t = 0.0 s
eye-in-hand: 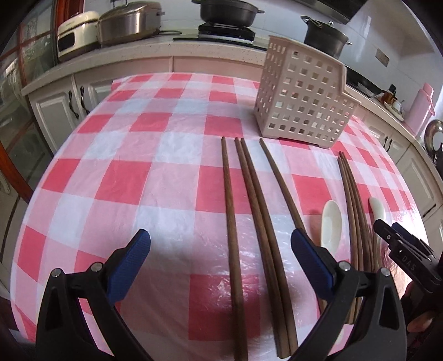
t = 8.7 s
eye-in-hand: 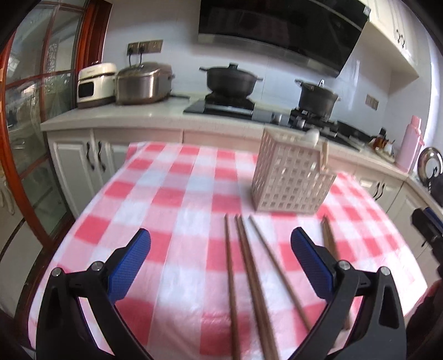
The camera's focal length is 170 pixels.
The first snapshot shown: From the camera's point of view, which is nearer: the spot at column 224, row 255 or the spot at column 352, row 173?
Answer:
the spot at column 224, row 255
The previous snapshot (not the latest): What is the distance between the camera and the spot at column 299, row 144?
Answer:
250 mm
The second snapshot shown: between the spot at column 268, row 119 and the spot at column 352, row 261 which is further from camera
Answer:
the spot at column 268, row 119
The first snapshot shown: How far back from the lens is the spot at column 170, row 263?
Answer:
124 mm
